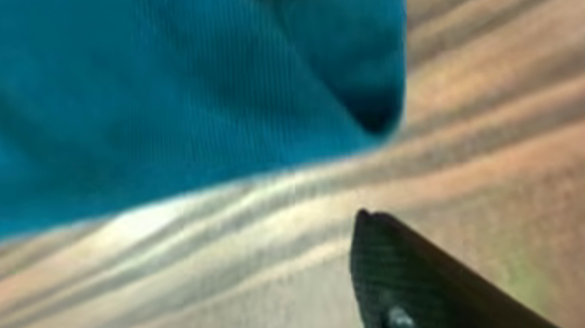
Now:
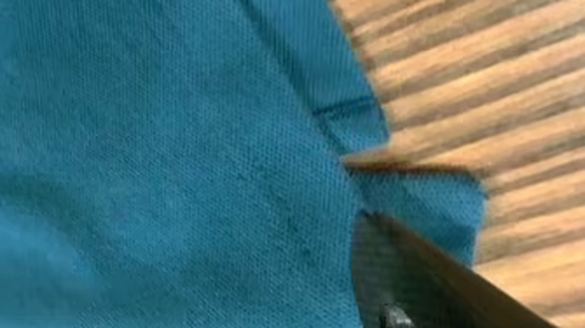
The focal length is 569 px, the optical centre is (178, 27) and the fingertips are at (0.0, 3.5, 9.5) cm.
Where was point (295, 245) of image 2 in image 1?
[209, 81]
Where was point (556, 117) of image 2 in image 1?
out of view
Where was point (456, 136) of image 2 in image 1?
out of view
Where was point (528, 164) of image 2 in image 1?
out of view
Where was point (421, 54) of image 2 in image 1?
out of view
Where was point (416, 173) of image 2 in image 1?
out of view
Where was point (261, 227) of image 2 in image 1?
[169, 71]
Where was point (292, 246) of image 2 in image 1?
[206, 83]
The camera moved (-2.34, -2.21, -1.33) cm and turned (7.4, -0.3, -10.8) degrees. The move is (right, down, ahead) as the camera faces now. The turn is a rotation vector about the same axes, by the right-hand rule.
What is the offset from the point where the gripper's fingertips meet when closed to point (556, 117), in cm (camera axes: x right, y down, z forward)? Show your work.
In image 1: out of view, so can't triangulate
Depth: about 11.9 cm
Right of the camera = (x - centre x) * depth / focal length = (556 - 178) * 11.9 / 569 = 7.9 cm
Down from the camera = (y - centre y) * depth / focal length = (117 - 27) * 11.9 / 569 = 1.9 cm
From the fingertips = (right, down, depth) - fingertips = (7.9, 1.9, 11.9) - (0.0, 3.5, 9.5) = (7.9, -1.6, 2.4) cm
Is that point where the fingertips would close? no
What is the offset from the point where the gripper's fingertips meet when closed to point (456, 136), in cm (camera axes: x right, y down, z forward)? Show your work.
In image 1: out of view, so can't triangulate
Depth: about 12.7 cm
Right of the camera = (x - centre x) * depth / focal length = (456 - 178) * 12.7 / 569 = 6.2 cm
Down from the camera = (y - centre y) * depth / focal length = (136 - 27) * 12.7 / 569 = 2.4 cm
From the fingertips = (right, down, depth) - fingertips = (6.2, 2.4, 12.7) - (0.0, 3.5, 9.5) = (6.2, -1.1, 3.2) cm
Is that point where the fingertips would close? no
